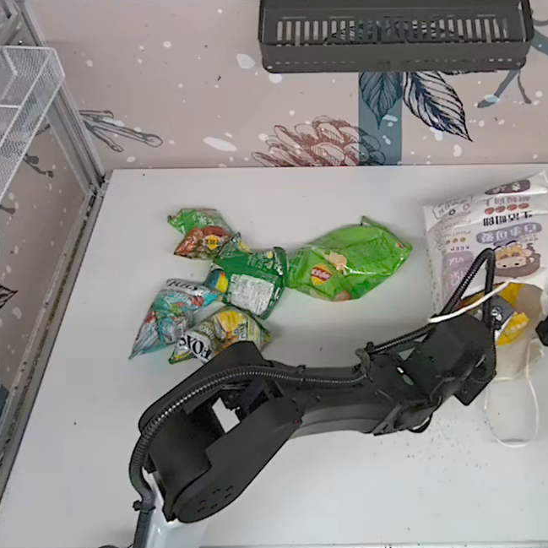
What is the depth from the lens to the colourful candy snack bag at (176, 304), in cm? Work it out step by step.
Edges: (134, 344), (219, 264)
Real size: about 18.1 cm
Size in pixels = sqrt((219 - 134)^2 + (344 - 264)^2) = 117 px
Focal length: about 610 px
Depth = focal length * real size / size in pixels = 610 * 18.1 / 117 = 94.4 cm
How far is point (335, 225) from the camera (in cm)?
113.9
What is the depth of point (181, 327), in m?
0.957
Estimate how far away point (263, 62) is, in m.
0.921
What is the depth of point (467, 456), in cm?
86.7
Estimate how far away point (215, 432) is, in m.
0.512
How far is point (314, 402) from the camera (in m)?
0.543
